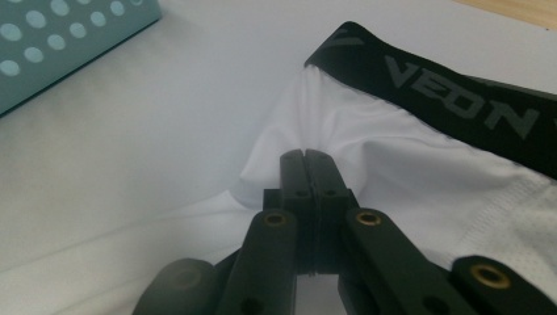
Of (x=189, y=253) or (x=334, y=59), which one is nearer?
(x=189, y=253)

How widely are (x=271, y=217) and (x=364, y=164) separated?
65 millimetres

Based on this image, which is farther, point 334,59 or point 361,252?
point 334,59

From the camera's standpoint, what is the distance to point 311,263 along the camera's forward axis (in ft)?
0.27

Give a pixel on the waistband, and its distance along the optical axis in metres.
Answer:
(460,104), 0.139 metres

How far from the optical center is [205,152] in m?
0.15

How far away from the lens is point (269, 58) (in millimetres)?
182

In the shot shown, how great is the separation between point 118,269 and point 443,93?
176 millimetres

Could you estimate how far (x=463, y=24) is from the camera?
0.581 ft

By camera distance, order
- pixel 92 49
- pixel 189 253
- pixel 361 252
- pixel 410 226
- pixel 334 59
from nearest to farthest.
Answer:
pixel 361 252
pixel 410 226
pixel 189 253
pixel 334 59
pixel 92 49

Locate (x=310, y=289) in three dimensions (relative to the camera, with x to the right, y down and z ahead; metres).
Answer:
(0.012, 0.048, 0.103)

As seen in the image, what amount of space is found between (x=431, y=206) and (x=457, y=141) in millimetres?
41

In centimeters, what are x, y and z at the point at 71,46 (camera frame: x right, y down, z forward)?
(-13.7, -7.3, 18.7)

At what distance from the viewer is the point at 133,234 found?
0.13m

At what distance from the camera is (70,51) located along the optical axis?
0.19m

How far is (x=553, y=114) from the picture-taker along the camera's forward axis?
0.12 m

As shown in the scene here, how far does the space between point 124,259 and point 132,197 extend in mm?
30

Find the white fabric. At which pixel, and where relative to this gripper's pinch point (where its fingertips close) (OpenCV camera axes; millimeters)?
(367, 151), offset (31, -9, 15)

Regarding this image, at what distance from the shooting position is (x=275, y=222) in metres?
0.07
